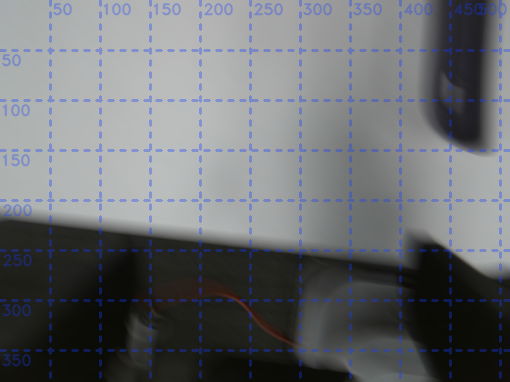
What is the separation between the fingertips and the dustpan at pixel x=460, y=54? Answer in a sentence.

The fingertips are 20.6 cm from the dustpan at pixel x=460, y=54.

